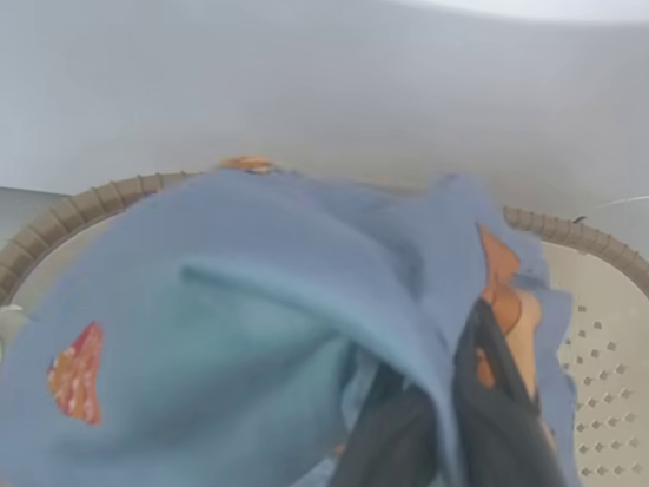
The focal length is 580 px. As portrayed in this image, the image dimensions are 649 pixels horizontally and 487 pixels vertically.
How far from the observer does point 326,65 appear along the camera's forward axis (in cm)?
21.6

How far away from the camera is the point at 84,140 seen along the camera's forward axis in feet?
0.943

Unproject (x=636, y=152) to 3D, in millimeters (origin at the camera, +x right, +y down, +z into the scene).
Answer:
(143, -42, 245)

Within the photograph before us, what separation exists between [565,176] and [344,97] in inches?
4.76

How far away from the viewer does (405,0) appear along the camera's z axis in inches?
7.10

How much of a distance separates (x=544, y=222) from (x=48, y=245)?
0.631ft

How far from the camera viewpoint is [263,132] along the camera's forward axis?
26.5 centimetres

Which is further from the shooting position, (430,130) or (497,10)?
(430,130)

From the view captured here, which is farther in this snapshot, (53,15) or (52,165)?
(52,165)

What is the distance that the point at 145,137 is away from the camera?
27.7 centimetres

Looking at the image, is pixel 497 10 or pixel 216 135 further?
pixel 216 135

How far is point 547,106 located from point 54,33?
180 millimetres

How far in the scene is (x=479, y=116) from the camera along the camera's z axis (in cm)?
23.4

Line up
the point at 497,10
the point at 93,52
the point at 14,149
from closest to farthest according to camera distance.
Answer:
the point at 497,10 → the point at 93,52 → the point at 14,149

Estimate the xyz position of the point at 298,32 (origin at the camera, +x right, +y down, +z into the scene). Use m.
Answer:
(-0.009, -0.072, 0.202)

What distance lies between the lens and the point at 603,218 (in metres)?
0.314

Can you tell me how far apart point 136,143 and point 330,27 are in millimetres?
125

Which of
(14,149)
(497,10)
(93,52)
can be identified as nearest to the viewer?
(497,10)

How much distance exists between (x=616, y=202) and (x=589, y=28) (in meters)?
0.147

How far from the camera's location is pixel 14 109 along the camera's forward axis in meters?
0.265

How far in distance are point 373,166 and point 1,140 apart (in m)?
0.165

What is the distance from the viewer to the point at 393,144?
0.262m

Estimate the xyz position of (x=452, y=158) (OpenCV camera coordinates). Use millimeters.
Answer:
(60, -40, 268)
